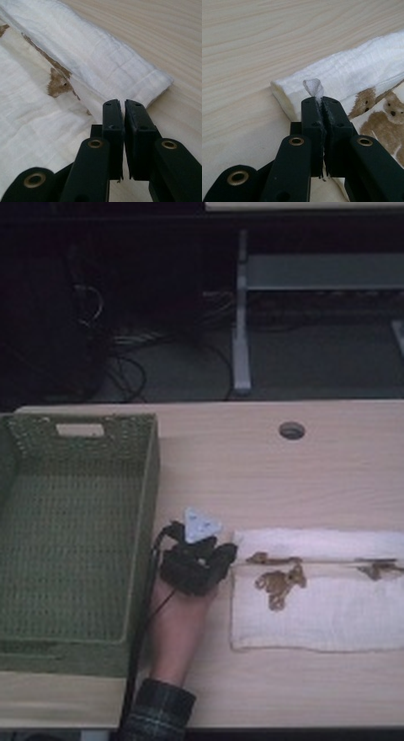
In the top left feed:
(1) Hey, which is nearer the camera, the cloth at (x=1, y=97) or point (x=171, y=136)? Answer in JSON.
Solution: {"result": "point (x=171, y=136)"}
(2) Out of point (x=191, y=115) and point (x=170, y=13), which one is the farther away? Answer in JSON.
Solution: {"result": "point (x=170, y=13)"}
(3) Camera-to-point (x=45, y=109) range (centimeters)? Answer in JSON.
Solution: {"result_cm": 15.8}
